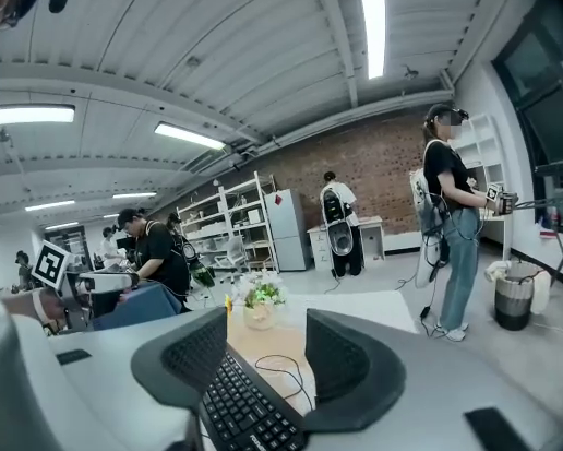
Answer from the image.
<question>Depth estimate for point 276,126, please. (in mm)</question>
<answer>That's 3115 millimeters.</answer>
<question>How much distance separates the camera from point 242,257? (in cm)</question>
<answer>The camera is 327.3 centimeters from point 242,257.</answer>
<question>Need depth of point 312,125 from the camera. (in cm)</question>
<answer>Maybe 270.0 centimeters.</answer>
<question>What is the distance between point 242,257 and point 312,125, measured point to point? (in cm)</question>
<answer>The distance is about 287.1 centimeters.</answer>
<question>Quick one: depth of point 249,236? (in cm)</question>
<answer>The camera is 389.8 centimeters from point 249,236.</answer>
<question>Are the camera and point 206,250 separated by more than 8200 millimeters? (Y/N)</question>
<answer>N</answer>
